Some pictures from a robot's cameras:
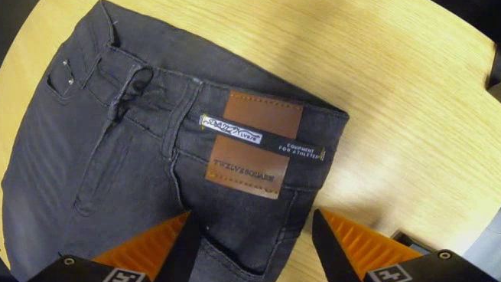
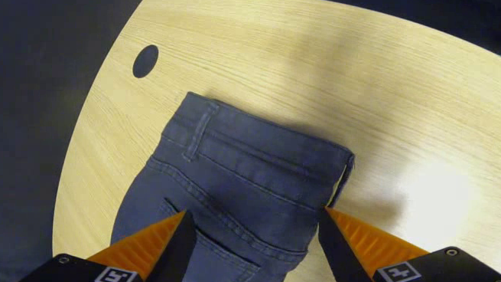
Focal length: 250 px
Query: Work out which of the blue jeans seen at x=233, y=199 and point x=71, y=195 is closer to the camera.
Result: blue jeans seen at x=233, y=199
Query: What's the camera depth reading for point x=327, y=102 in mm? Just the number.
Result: 206
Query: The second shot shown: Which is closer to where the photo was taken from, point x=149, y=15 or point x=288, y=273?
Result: point x=288, y=273
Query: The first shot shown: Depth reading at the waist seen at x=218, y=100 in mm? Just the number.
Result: 173
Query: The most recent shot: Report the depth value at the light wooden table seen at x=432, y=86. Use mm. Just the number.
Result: 166
